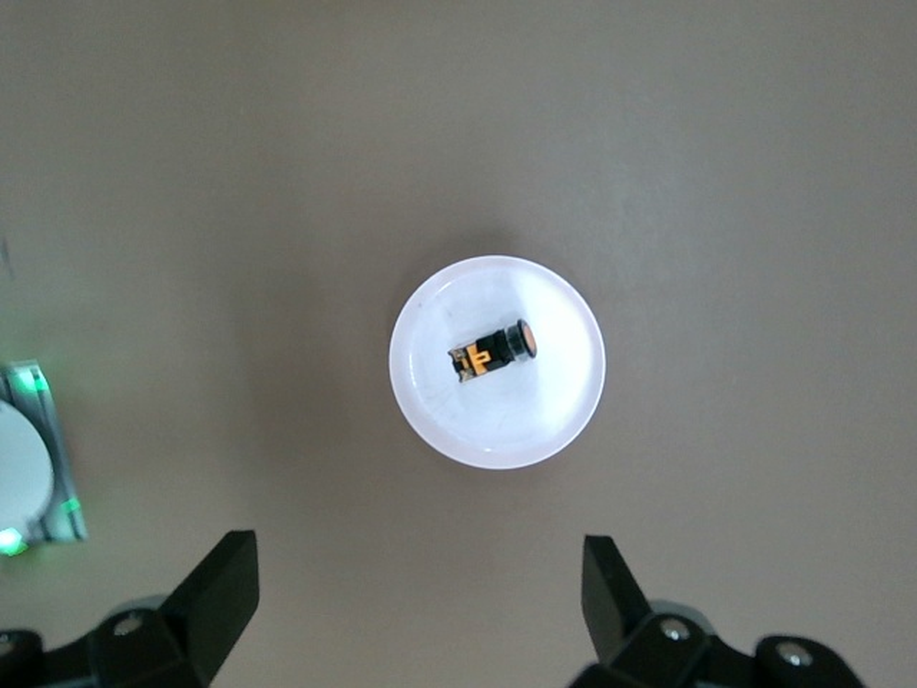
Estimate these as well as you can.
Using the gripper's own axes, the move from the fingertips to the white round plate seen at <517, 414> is 6.3 cm to the right, 3.9 cm down and 32.5 cm forward.
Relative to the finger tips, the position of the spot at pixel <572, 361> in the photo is higher.
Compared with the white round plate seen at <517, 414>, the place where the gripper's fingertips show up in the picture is lower.
